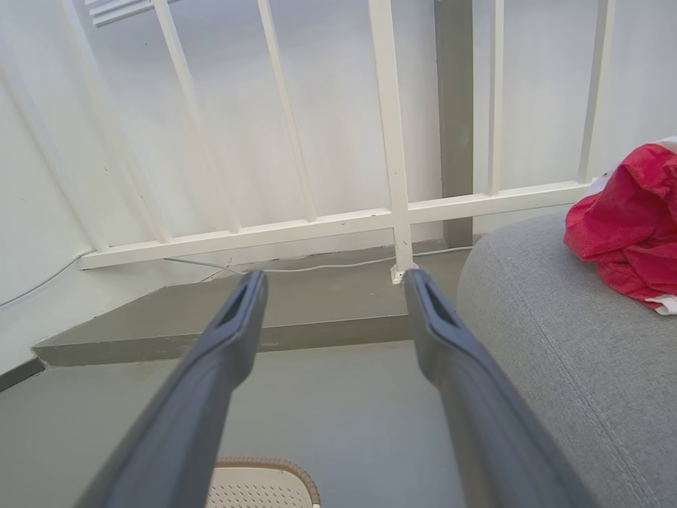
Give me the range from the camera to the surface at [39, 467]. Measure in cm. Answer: The camera is 64.3 centimeters from the surface at [39, 467].
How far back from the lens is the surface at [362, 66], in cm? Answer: Roughly 88.1 centimeters.
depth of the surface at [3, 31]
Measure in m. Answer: About 0.689 meters from the camera.
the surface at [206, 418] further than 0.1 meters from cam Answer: no
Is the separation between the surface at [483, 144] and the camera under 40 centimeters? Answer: no
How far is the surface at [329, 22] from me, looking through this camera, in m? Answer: Roughly 0.835 meters from the viewpoint.
